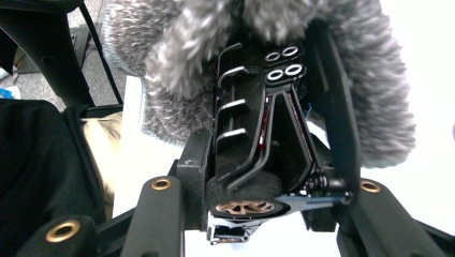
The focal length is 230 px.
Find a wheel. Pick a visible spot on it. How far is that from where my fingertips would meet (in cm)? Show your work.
Where the fingertips would meet: at (245, 142), depth ~ 11.2 cm
Wheel: at (250, 202), depth ~ 6.9 cm
Forward = object depth - fingertip depth = 6.9 - 11.2 = -4.3 cm
Right of the fingertips ~ -0.2 cm
Down from the fingertips ~ 1.6 cm
Distance = sqrt(forward**2 + right**2 + down**2) = sqrt((-4.3)**2 + (-0.2)**2 + 1.6**2) = 4.6 cm
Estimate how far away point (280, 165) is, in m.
0.073
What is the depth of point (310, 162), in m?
0.065
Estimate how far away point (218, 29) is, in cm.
8.0
